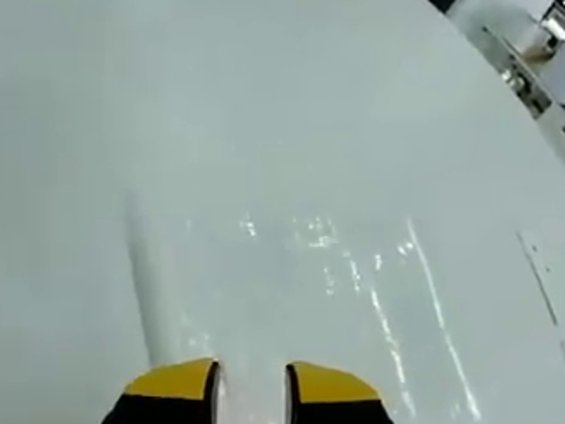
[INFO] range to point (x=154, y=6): 11.6in.
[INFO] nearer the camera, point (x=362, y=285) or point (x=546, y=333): Point (x=362, y=285).
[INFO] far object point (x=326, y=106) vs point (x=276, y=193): Point (x=326, y=106).
